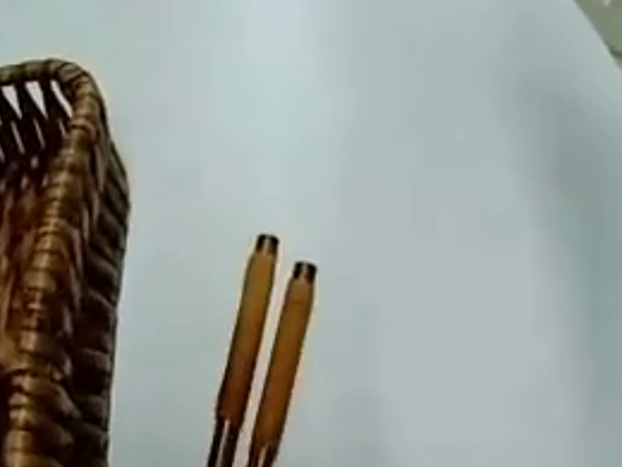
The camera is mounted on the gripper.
Of the point at 422,381 and the wicker basket located at 87,219, the one sitting further away is the point at 422,381.
Measured in 3D, the distance from the wicker basket located at 87,219 to the point at 422,381 is 11.4 cm.
Weighing the point at 393,233 against the point at 544,168 for camera distance, the nearer is the point at 393,233.
For the point at 209,446 versus the point at 539,264, closer to the camera is the point at 209,446.
The depth of the point at 125,99 is 20.9 cm.
As the crow flies, the point at 125,99 to the point at 496,85 is 17.9 cm.
The direct distance between the point at 209,446 and the point at 539,264 works out to 13.9 cm.
In camera coordinates, the point at 496,85 has a depth of 24.2 cm.
